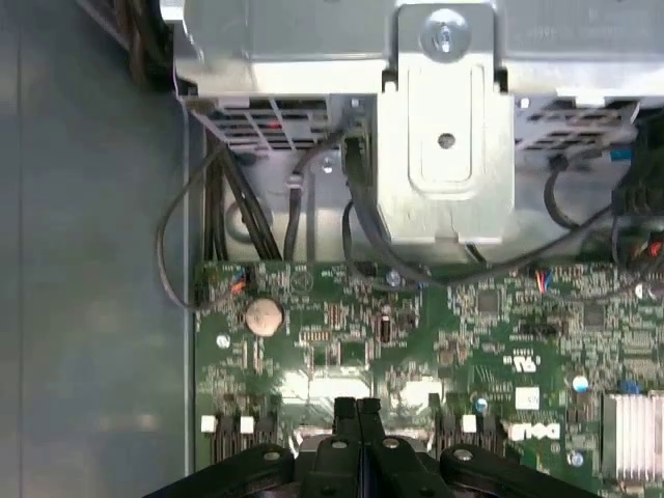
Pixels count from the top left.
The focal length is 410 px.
Question: From where this photo was taken, how far away is the point at 131,347? Reply in plain English.
Answer: It's about 16.7cm away.

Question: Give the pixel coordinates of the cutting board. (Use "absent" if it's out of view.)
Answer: absent

Question: What depth does the camera see the green board at 342,332 at? Reply in plain English. (Use "absent" if it's out of view.)
Answer: Estimated at 22.7cm.

